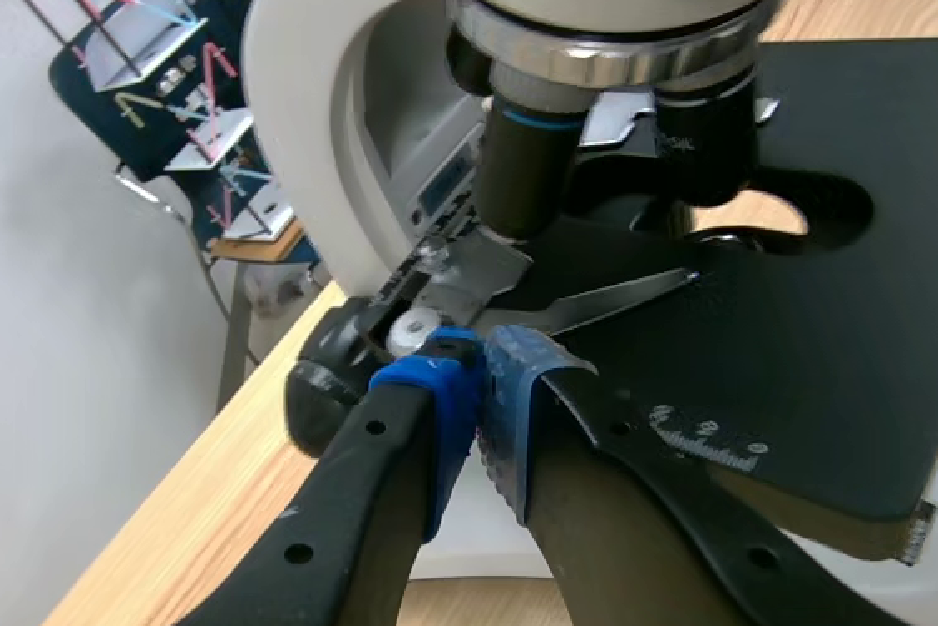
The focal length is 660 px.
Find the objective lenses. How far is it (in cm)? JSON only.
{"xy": [526, 170], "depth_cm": 14.2}
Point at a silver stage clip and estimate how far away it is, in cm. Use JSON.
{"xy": [617, 297], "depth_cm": 15.6}
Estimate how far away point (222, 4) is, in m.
1.075
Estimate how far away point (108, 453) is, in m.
1.251
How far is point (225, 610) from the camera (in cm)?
6.4
